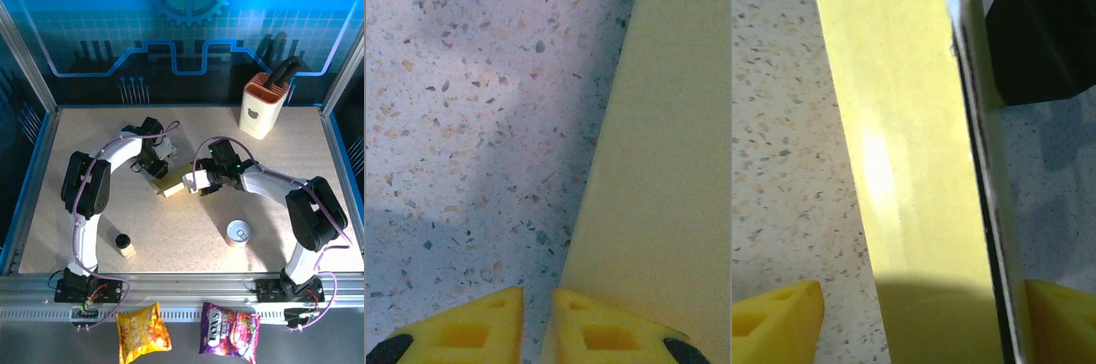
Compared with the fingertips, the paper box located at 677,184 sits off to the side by 42 millimetres to the right.
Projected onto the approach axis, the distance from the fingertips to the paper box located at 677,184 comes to 18 millimetres.
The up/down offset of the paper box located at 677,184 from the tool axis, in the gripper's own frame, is 32 millimetres up.
